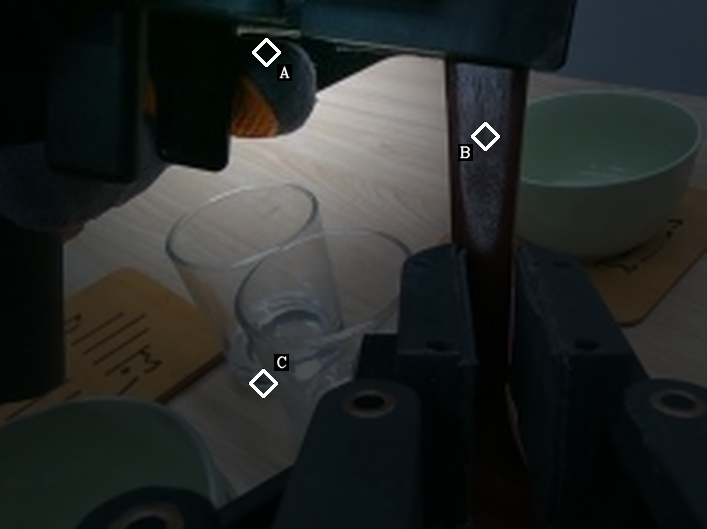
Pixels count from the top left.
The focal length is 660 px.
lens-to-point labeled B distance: 8.8 centimeters
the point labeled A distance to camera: 14.0 centimeters
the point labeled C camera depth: 34.0 centimeters
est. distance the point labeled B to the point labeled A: 6.9 centimeters
